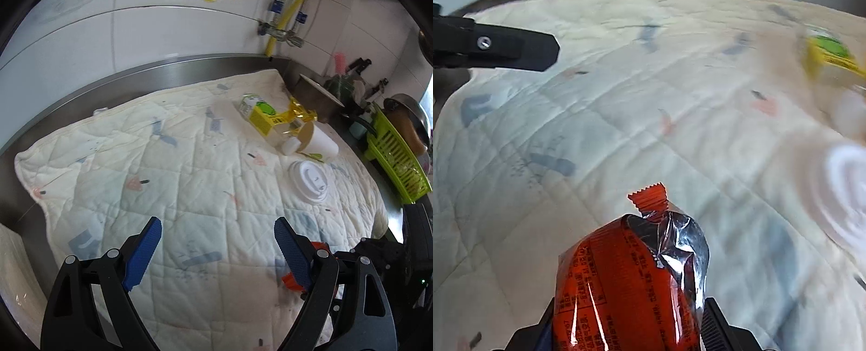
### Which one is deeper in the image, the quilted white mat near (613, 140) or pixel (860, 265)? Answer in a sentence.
It would be the quilted white mat near (613, 140).

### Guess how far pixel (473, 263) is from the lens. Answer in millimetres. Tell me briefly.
Approximately 164 millimeters.

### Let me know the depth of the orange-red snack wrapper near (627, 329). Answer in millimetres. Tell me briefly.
Around 84 millimeters.

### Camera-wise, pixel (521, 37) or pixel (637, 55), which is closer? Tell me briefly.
Pixel (521, 37), I think.

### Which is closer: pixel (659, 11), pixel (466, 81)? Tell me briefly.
Pixel (659, 11), I think.

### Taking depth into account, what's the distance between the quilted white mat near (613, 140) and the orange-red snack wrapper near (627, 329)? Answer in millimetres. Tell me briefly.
159 millimeters or so.

